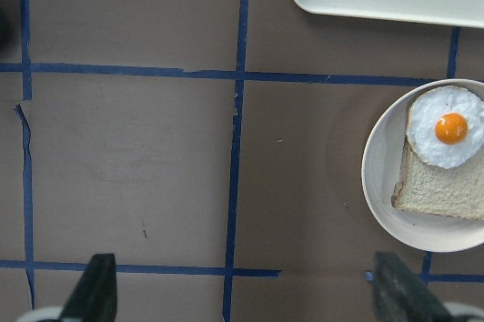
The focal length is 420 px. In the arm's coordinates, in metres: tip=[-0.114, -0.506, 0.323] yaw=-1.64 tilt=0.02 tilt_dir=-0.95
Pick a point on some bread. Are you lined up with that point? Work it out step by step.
Bread: pixel (458, 192)
Going straight down, the gripper lands at: (215, 134)
Gap right in the image ≈ 0.278 m
Gap up in the image ≈ -0.071 m
Image right, in the arm's axes = (cos(yaw), sin(yaw)) = (cos(-1.64), sin(-1.64)) = (-0.069, -0.998)
Image up, in the arm's axes = (-sin(yaw), cos(yaw)) = (0.998, -0.069)
Move = gap right × image right + gap up × image up = 0.278 × (-0.069, -0.998) + (-0.071) × (0.998, -0.069) = (-0.090, -0.273) m
Goal = tip + move = (-0.114, -0.506) + (-0.090, -0.273) = (-0.204, -0.779) m
Distance to move = √((-0.090)² + (-0.273)²) = 0.287 m
Lined up (within 0.02 m)? 0.287 ≥ 0.02, so no
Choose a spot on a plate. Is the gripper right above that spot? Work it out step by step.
Plate: pixel (430, 233)
Going straight down, the gripper lands at: (215, 134)
Gap right in the image ≈ 0.252 m
Gap up in the image ≈ -0.123 m
Image right, in the arm's axes = (cos(yaw), sin(yaw)) = (cos(-1.64), sin(-1.64)) = (-0.069, -0.998)
Image up, in the arm's axes = (-sin(yaw), cos(yaw)) = (0.998, -0.069)
Move = gap right × image right + gap up × image up = 0.252 × (-0.069, -0.998) + (-0.123) × (0.998, -0.069) = (-0.140, -0.243) m
Goal = tip + move = (-0.114, -0.506) + (-0.140, -0.243) = (-0.254, -0.749) m
Distance to move = √((-0.140)² + (-0.243)²) = 0.280 m
Lined up (within 0.02 m)? 0.280 ≥ 0.02, so no
